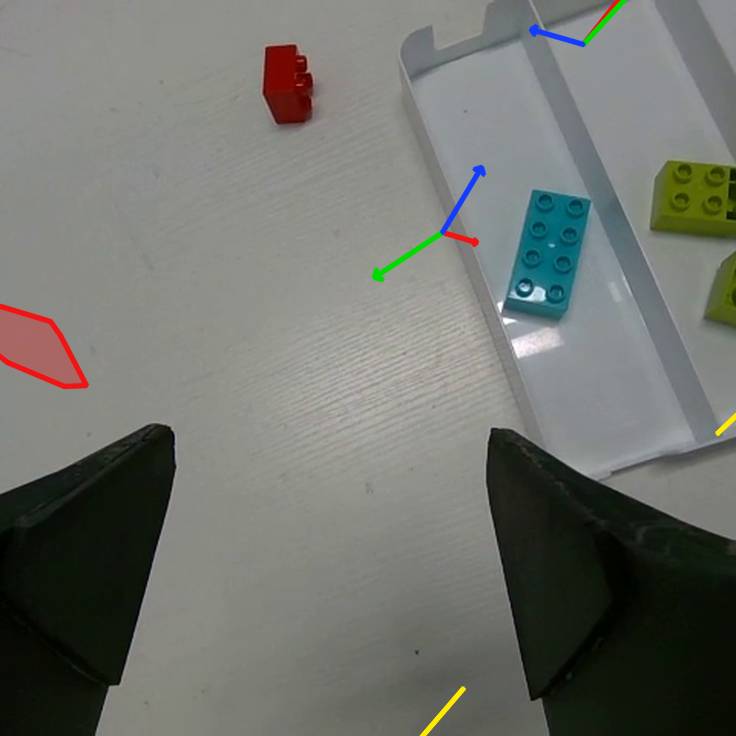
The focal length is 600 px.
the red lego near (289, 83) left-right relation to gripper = left
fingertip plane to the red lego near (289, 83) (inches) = 10.6
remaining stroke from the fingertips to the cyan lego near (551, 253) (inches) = 6.7
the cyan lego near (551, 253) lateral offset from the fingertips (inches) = 4.4 right
